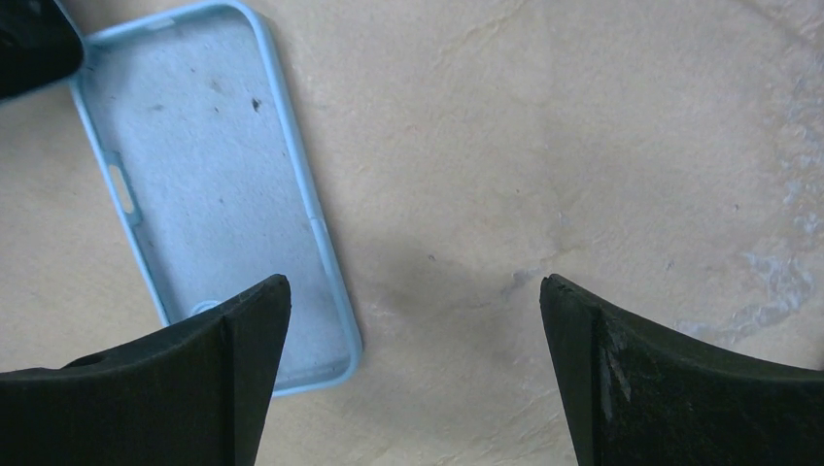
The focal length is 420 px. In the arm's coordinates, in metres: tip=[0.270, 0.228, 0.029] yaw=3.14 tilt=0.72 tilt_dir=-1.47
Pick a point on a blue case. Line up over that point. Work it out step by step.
Blue case: at (179, 86)
Going straight down, the gripper lands at: (420, 268)
Offset right in the image: about -0.092 m
Offset up in the image: about 0.072 m
Image right, in the arm's axes = (cos(yaw), sin(yaw)) = (cos(3.14), sin(3.14)) = (-1.000, 0.002)
Image up, in the arm's axes = (-sin(yaw), cos(yaw)) = (-0.002, -1.000)
Move = offset right * image right + offset up * image up = -0.092 * (-1.000, 0.002) + 0.072 * (-0.002, -1.000) = (0.092, -0.072) m
Target = tip + move = (0.270, 0.228) + (0.092, -0.072) = (0.362, 0.156) m
Distance to move = sqrt(0.092^2 + (-0.072)^2) = 0.117 m
Lined up before moving (within 0.02 m)? 0.117 >= 0.02, so no
